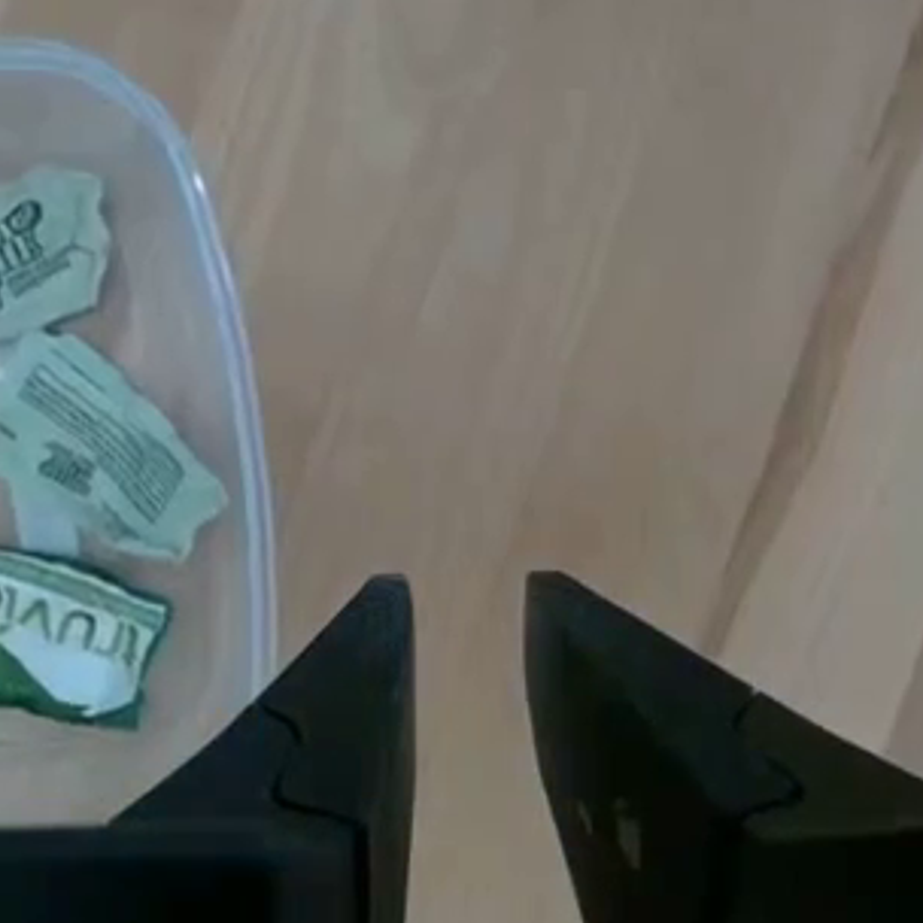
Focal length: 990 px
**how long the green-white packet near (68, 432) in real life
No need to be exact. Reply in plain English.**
Best guess, 0.05 meters.

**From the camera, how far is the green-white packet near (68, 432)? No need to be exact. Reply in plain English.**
Somewhere near 0.20 meters.

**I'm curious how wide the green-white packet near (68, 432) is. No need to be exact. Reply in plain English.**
Best guess: 0.03 meters.

